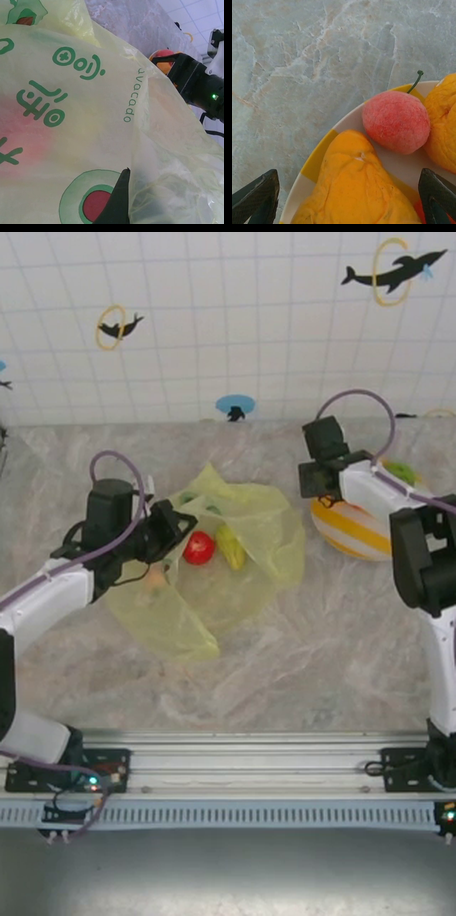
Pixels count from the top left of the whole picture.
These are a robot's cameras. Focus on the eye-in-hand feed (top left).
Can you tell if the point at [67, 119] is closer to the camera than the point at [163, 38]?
Yep.
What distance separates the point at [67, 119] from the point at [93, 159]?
4.7 cm.
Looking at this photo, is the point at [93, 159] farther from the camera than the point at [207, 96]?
Nope.
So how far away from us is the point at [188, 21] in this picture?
58.3 cm.
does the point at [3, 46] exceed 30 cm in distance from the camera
Nope.
